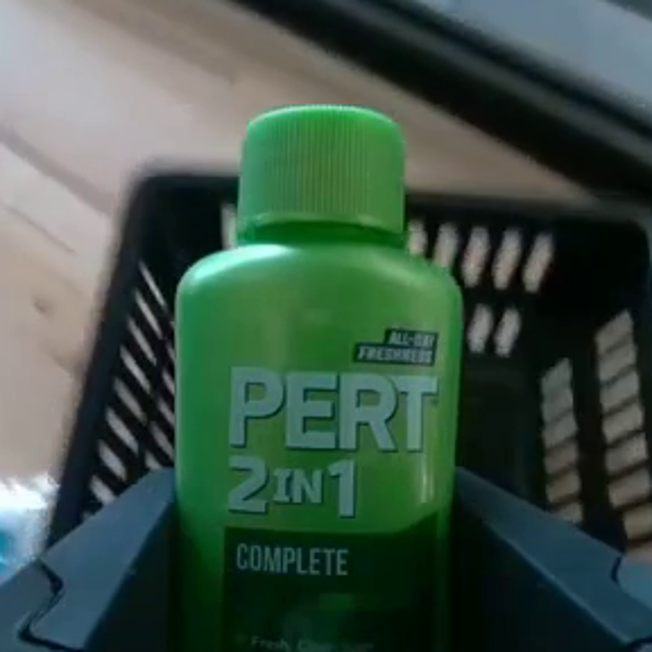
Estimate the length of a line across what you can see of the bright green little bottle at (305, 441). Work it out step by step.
Real size ≈ 3.4 cm
Edge pixels: (178, 438), (454, 446)
Size in the image = √((454 - 178)² + (446 - 438)²) = 276 px
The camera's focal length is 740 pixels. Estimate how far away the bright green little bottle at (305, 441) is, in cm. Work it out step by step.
Depth = focal length × real size / size in the image = 740 × 3.4 / 276 = 9.1 cm
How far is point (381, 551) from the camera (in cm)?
8.4
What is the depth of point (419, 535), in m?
0.09
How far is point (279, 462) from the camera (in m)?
0.09
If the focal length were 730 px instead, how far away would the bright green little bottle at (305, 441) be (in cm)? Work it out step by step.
Depth = focal length × real size / size in the image = 730 × 3.4 / 276 = 9.0 cm
